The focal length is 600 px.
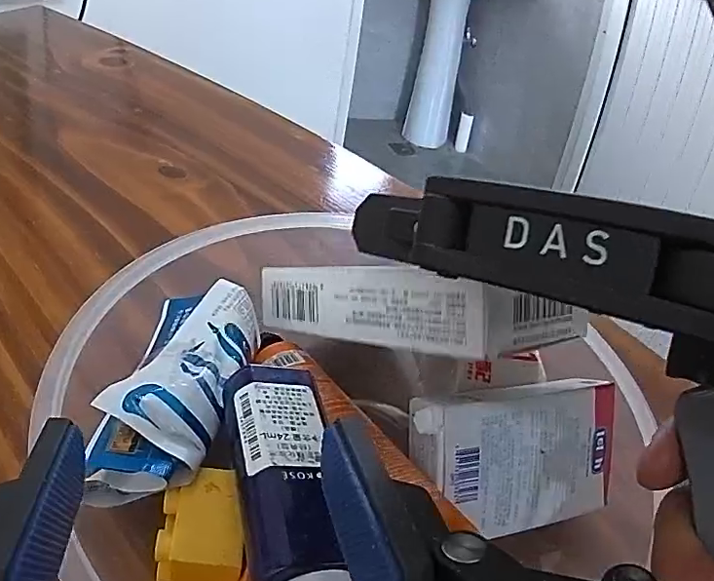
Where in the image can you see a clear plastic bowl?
(90, 330)

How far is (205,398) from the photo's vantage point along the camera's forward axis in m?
0.171

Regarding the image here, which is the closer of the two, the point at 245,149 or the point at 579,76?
the point at 245,149

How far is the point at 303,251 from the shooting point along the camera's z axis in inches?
10.54

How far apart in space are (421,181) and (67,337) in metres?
1.913

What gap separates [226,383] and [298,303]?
1.67 inches

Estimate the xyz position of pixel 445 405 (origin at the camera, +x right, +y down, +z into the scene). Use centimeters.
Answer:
(2.8, 3.4, 17.9)

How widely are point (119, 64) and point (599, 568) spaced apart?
0.516 metres

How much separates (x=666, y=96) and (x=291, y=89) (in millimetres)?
900

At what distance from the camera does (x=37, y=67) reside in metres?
0.453

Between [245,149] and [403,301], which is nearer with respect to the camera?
[403,301]

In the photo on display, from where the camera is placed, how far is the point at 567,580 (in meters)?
0.081

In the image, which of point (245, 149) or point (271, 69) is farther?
point (271, 69)

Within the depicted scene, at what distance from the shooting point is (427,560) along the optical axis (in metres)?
0.080

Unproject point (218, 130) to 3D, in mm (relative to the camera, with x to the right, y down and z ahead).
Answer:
(-94, -112, 400)

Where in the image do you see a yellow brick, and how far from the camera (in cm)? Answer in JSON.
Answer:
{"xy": [202, 530], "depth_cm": 14.5}

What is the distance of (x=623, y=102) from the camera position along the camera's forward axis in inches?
56.34

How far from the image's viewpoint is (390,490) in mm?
95

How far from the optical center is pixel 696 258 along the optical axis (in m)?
0.087

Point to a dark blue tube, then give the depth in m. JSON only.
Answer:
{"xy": [291, 486], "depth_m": 0.138}

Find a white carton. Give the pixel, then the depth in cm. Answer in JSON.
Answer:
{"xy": [510, 457], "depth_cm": 18.1}
